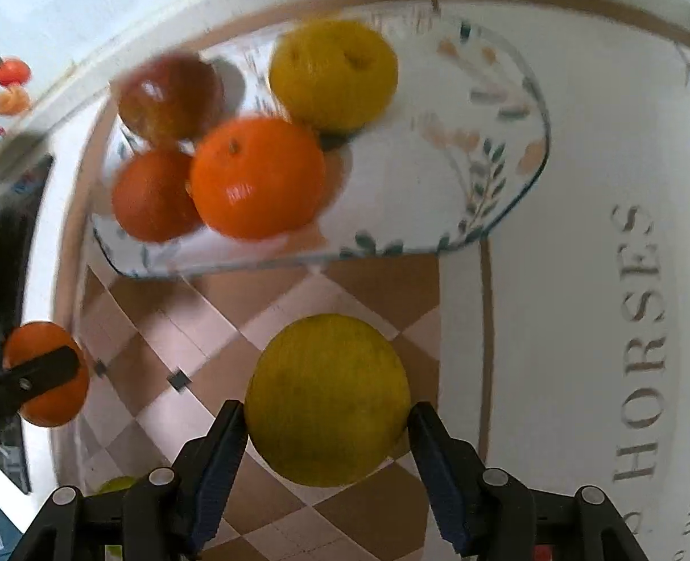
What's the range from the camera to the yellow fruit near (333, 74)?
Around 130 millimetres
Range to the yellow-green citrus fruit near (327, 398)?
Around 87 millimetres
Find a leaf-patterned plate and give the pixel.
(489, 159)
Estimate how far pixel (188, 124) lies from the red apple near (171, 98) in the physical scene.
Around 20 millimetres
